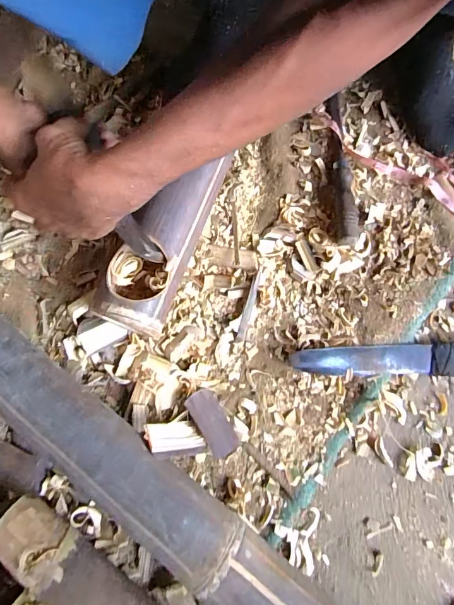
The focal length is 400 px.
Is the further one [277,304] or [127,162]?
[277,304]

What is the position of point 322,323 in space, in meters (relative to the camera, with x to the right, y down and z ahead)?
(0.113, 0.020, 0.474)

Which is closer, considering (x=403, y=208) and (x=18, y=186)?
(x=18, y=186)

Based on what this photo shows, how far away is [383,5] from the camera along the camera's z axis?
20.6 centimetres

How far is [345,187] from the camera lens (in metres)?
0.478

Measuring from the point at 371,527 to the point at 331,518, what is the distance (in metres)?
0.041

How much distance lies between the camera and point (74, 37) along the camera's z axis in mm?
253

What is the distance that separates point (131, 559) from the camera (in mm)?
447

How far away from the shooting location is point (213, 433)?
448mm

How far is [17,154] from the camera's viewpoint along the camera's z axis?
0.327 meters

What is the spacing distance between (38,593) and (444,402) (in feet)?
1.442

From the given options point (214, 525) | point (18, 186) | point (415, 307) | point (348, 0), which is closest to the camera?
point (348, 0)

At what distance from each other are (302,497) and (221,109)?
0.395m

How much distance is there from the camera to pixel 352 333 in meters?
0.467

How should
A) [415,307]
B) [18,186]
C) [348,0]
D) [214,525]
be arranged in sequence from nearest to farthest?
[348,0] < [18,186] < [214,525] < [415,307]

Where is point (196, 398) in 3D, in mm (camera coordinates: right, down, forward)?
(-33, 101, 455)

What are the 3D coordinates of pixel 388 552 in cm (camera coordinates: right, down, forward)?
(16.5, 24.8, 44.5)

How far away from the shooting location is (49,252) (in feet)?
1.622

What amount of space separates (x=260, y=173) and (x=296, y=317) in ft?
0.629

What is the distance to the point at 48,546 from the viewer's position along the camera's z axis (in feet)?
1.295

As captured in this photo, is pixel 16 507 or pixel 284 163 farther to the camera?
pixel 284 163

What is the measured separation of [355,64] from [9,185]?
0.974ft

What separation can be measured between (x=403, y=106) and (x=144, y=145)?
40.2 cm
